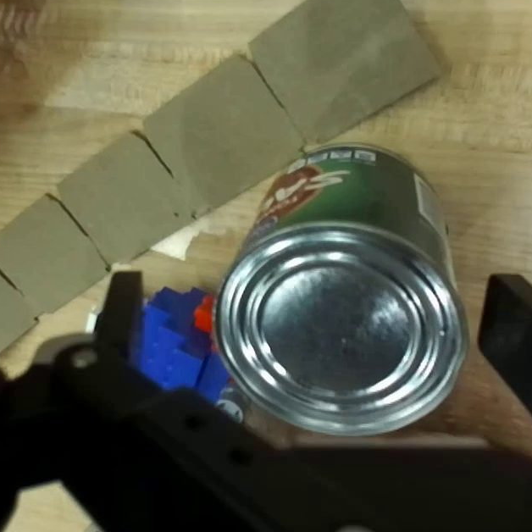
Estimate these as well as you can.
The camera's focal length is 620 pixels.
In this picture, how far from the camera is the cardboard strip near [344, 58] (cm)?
Around 20 cm.
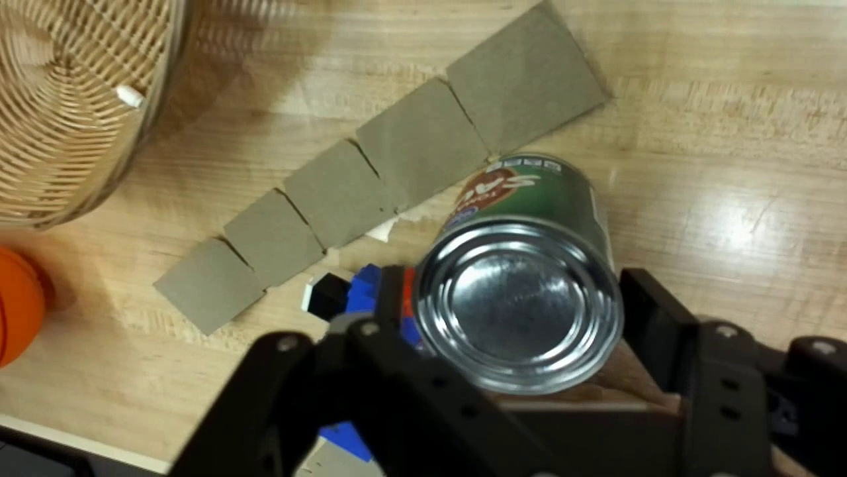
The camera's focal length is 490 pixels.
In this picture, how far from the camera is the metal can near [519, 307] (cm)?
Around 15 cm.
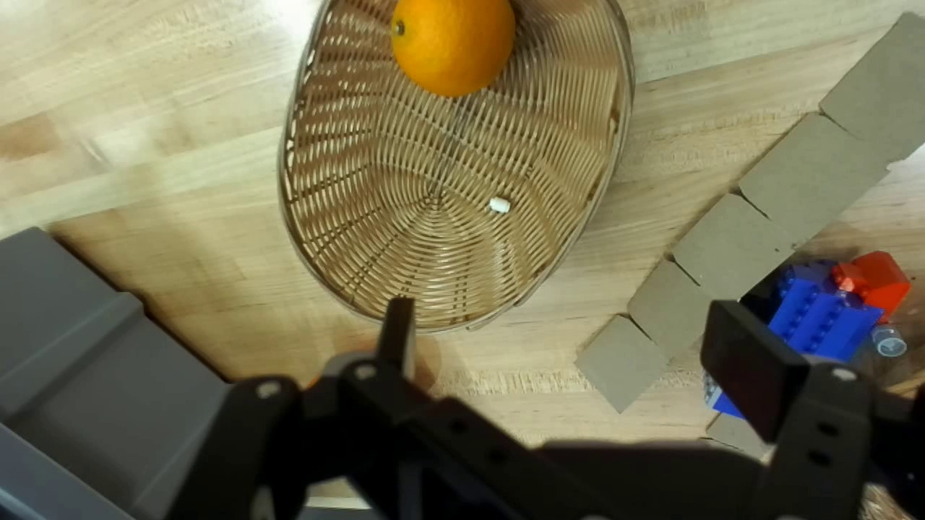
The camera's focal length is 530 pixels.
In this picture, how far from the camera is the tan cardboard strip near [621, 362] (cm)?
Around 35 cm.
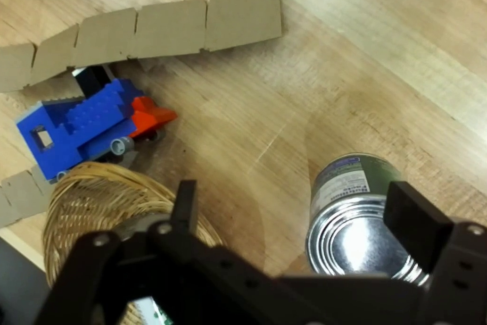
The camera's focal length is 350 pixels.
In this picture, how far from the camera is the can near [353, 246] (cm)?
Around 18 cm.
